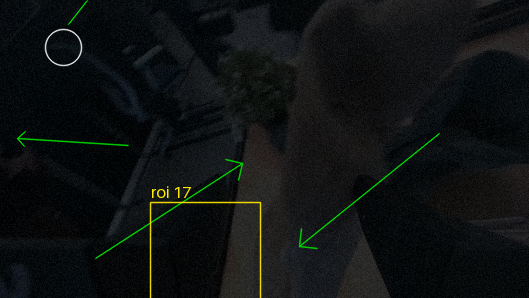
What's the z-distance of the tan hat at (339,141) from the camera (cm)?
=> approx. 11.0cm
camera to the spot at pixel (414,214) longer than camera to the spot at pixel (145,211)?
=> no
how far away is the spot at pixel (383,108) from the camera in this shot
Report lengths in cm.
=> approx. 13.3cm
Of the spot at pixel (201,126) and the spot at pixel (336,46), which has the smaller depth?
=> the spot at pixel (336,46)
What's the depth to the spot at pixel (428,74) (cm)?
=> approx. 11.4cm
